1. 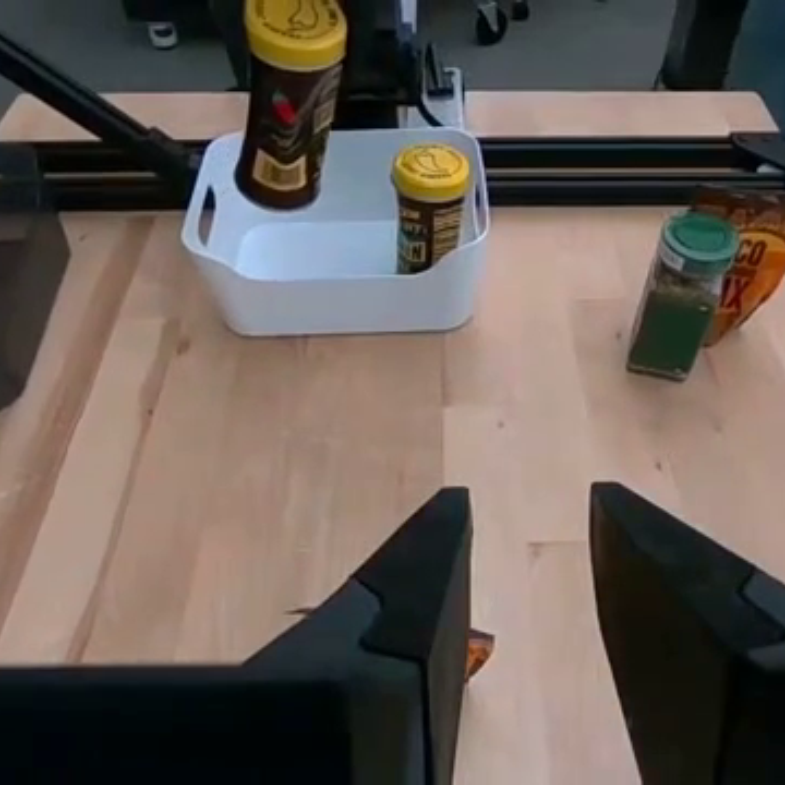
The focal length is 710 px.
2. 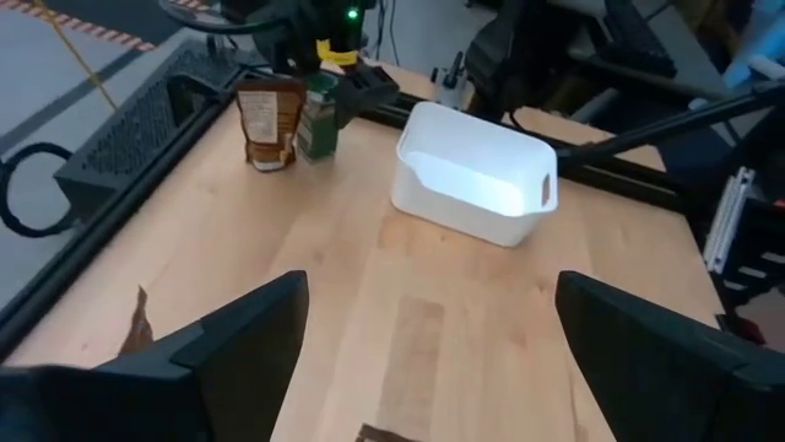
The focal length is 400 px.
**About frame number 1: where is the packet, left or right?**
right

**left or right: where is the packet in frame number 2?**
left

